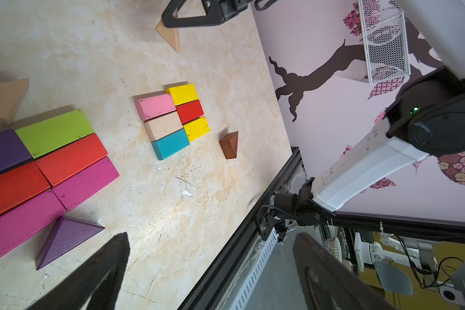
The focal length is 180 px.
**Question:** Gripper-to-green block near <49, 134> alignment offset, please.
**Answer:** Left: 16.5 centimeters; up: 1.1 centimeters.

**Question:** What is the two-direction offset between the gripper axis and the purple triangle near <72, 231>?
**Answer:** Left: 13.4 centimeters; down: 6.4 centimeters.

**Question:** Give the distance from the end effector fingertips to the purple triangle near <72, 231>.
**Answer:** Approx. 16.0 centimeters.

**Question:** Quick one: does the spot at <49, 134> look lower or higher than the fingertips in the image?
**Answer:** Higher.

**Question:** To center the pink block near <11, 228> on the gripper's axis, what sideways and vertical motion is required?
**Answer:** Left: 17.4 centimeters; down: 4.7 centimeters.

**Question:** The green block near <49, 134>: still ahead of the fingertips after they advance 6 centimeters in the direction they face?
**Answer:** Yep.

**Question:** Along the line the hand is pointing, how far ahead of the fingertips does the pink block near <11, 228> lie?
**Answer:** Approx. 4.7 centimeters.

